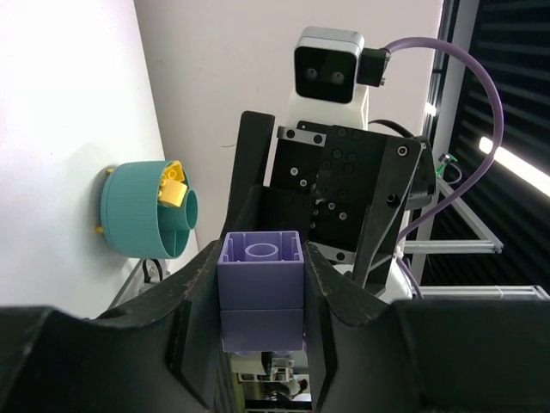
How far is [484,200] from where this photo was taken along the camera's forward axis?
3.37 metres

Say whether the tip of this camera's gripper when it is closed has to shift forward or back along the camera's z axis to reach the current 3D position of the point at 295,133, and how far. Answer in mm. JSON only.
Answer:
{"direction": "forward", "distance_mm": 90}

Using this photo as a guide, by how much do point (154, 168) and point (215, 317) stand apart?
1.285 feet

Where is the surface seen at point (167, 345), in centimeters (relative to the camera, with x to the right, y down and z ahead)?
(-2.2, 2.8, 6.7)

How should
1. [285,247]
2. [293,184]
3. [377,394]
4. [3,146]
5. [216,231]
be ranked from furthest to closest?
[216,231], [3,146], [293,184], [285,247], [377,394]

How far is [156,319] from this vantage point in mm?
65

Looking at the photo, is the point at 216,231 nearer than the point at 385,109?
No

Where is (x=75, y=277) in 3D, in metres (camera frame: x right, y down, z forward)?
(-0.253, 0.088, 0.416)

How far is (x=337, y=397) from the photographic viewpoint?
71 mm

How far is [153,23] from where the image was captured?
2.152 feet

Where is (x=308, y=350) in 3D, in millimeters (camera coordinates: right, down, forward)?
(10, 48, 113)

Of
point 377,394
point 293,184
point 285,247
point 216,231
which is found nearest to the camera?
point 377,394

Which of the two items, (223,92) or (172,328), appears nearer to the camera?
(172,328)

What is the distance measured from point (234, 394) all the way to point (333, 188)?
5722 millimetres

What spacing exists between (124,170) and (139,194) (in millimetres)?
57

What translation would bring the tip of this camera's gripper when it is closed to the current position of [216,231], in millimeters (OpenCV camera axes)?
(-158, 47, 743)

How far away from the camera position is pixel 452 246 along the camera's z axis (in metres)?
1.26

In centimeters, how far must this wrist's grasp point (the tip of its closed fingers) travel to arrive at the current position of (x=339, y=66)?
13.4

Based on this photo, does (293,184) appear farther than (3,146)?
No

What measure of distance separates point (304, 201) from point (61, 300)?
334mm

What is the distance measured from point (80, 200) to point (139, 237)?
0.09 meters

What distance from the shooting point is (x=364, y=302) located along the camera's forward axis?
0.258 ft

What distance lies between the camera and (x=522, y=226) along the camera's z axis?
2836mm

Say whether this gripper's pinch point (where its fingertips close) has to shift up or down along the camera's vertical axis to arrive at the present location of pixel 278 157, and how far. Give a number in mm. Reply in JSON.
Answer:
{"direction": "up", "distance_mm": 55}

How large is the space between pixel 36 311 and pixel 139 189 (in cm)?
44.1

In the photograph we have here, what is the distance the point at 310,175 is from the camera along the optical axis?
0.25m

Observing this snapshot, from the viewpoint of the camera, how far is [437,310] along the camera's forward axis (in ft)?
0.11
